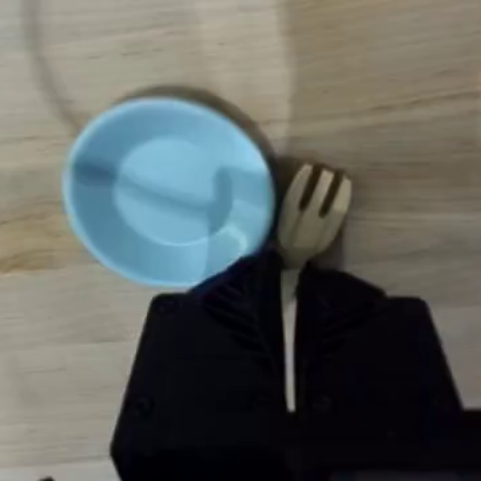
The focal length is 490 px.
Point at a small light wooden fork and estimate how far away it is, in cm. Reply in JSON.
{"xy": [307, 221], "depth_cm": 20.1}
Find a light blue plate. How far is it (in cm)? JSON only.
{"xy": [167, 189], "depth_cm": 19.1}
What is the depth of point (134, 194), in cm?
19.2
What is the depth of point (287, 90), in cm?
17.6
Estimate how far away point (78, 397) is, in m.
0.260
